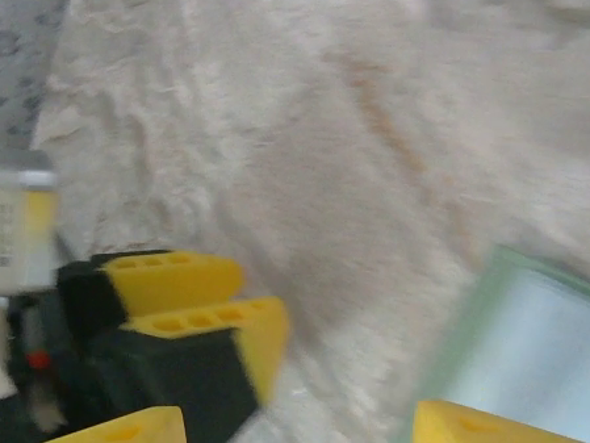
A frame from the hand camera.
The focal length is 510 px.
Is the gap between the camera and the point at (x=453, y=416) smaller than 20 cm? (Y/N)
Y

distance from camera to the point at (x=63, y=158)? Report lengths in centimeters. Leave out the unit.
43.8

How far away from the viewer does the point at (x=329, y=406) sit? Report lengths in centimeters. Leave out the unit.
25.0

